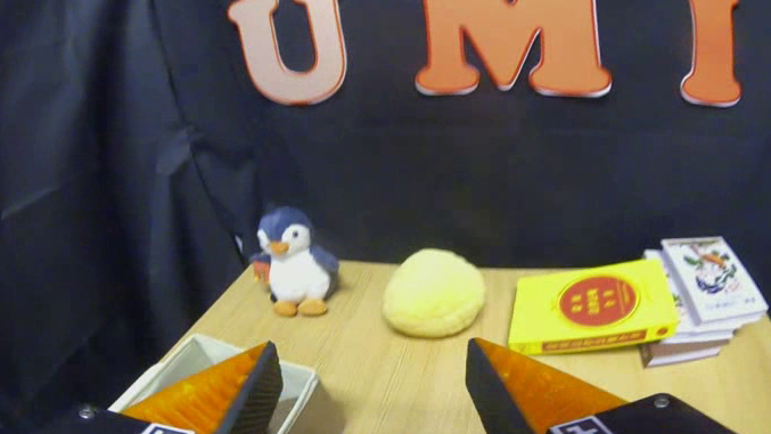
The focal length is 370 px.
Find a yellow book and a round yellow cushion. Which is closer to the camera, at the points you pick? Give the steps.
Yellow book: at (592, 306), depth: about 49.1 cm
Round yellow cushion: at (433, 293), depth: about 55.0 cm
Depths: 49.1 < 55.0
Closer to the camera: yellow book
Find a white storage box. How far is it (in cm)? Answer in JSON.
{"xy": [300, 427], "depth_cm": 30.6}
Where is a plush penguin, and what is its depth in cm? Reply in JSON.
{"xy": [295, 260], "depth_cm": 66.0}
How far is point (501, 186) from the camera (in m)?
0.71
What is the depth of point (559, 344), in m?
0.47
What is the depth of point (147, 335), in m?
0.89
